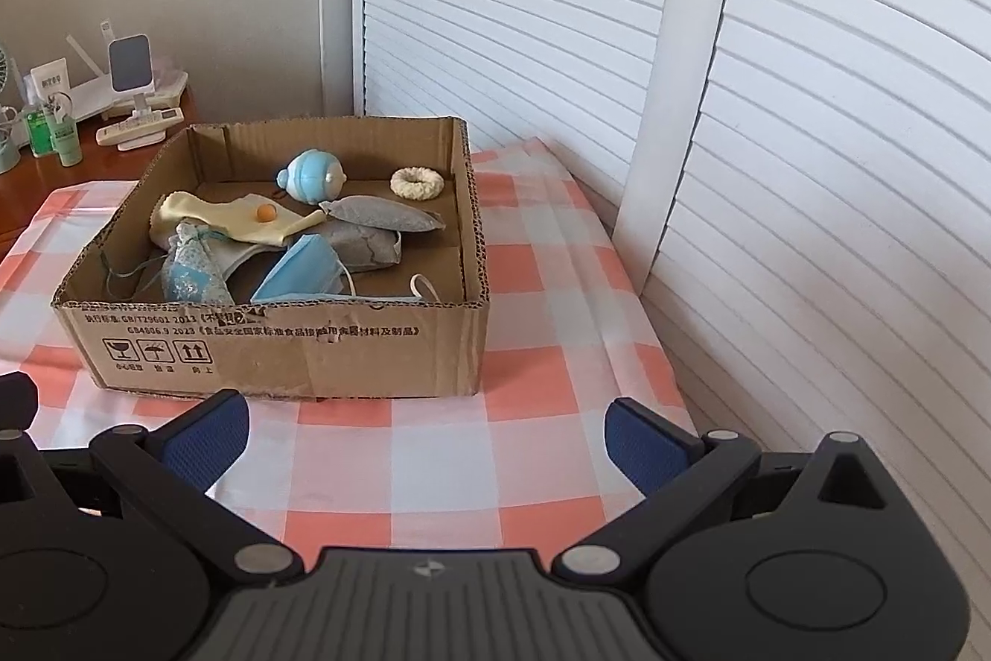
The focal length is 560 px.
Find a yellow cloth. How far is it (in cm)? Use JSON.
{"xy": [224, 214], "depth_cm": 37.1}
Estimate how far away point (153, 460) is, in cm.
8.2
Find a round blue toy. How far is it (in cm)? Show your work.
Location: (310, 176)
Edges: (293, 199), (335, 157)
Size in the image = √((335 − 293)² + (199 − 157)²) = 59 px
Physical size ≈ 4.7 cm
Distance from the camera = focal length × physical size ÷ size in the image = 560 × 4.7 ÷ 59 = 44.6 cm
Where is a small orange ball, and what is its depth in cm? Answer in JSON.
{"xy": [265, 212], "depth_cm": 38.9}
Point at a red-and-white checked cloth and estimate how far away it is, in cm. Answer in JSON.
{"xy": [521, 393], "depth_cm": 32.2}
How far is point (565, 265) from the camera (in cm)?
41.7
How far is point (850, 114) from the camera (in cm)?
24.2
